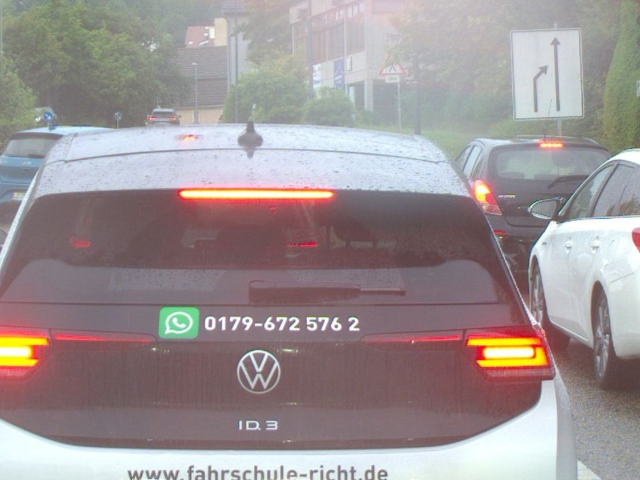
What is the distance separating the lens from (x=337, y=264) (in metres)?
5.78

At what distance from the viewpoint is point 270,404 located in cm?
578

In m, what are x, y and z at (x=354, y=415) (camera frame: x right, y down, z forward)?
(0.09, 0.43, 5.74)

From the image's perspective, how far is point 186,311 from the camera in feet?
18.9

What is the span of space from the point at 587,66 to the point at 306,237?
117 ft

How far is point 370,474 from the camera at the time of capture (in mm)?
5769

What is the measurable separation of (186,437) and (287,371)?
0.30m

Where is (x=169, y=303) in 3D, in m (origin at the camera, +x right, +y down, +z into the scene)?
(-0.38, 0.16, 5.79)

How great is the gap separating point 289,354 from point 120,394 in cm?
46

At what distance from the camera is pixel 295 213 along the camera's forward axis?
5957 millimetres

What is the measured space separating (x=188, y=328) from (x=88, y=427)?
36 centimetres

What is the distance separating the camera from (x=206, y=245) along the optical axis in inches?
229

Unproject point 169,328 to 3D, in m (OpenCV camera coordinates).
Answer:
(-0.38, 0.22, 5.78)

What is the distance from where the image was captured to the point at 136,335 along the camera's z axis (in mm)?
5801

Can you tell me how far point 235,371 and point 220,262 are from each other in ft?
0.91

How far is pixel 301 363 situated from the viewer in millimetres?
5757

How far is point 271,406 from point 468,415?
50 cm

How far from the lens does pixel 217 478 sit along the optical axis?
5.70m
